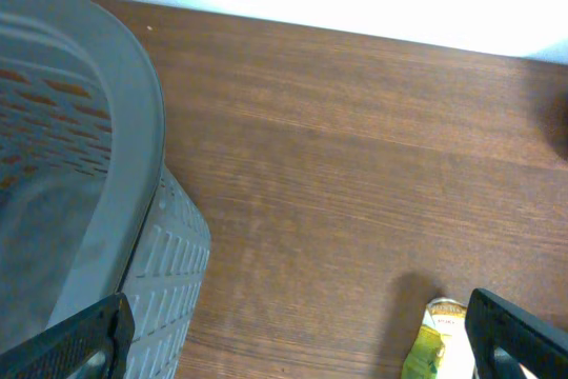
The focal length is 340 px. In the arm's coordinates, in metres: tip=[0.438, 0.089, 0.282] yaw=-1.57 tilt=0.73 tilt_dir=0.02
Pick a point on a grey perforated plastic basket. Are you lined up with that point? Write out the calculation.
Grey perforated plastic basket: at (77, 200)
Going straight down, the gripper lands at: (304, 293)
Offset right in the image: about -0.258 m
Offset up in the image: about 0.097 m
Image right, in the arm's axes = (cos(yaw), sin(yaw)) = (cos(-1.57), sin(-1.57)) = (0.001, -1.000)
Image up, in the arm's axes = (-sin(yaw), cos(yaw)) = (1.000, 0.001)
Move = offset right * image right + offset up * image up = -0.258 * (0.001, -1.000) + 0.097 * (1.000, 0.001) = (0.097, 0.258) m
New position = tip + move = (0.438, 0.089) + (0.097, 0.258) = (0.535, 0.347) m
Distance to move = sqrt(0.097^2 + 0.258^2) = 0.276 m
Lined up (within 0.02 m)? 0.276 >= 0.02, so no
